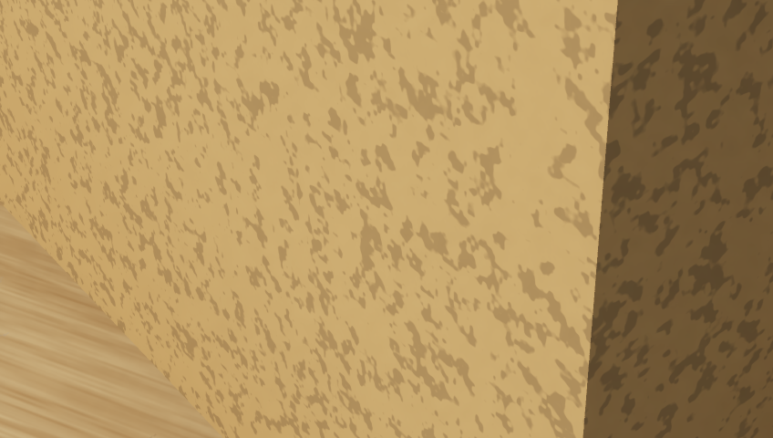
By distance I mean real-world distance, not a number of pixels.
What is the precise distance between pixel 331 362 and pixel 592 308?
0.082m

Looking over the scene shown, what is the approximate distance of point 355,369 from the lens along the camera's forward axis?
0.259m

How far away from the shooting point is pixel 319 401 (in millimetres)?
276

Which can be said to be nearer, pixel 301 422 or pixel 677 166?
pixel 677 166

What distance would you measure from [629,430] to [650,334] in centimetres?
1.7

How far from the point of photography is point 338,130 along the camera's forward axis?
233 mm

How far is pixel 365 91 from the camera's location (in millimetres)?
222

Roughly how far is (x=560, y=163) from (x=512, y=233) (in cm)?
1.8

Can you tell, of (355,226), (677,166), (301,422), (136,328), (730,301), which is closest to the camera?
(677,166)

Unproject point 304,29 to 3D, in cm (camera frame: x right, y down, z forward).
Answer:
(-1.3, -2.9, 23.1)

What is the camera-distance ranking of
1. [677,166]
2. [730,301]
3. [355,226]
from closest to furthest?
[677,166], [730,301], [355,226]

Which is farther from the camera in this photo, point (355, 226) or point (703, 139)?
point (355, 226)

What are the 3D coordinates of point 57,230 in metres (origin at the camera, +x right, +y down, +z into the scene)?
(-0.082, 0.003, 0.370)

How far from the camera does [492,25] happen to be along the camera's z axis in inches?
7.46

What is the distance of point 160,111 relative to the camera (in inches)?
11.38

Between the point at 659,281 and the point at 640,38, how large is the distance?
40 millimetres

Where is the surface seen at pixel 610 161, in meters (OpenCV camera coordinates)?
(0.027, -0.007, 0.181)

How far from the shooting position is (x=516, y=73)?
0.189 m

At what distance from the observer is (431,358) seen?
234mm

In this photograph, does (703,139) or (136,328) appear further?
(136,328)

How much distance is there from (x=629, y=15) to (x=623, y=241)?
3.3cm

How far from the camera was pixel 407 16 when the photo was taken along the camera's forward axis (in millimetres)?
205

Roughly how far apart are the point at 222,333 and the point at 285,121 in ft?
0.234
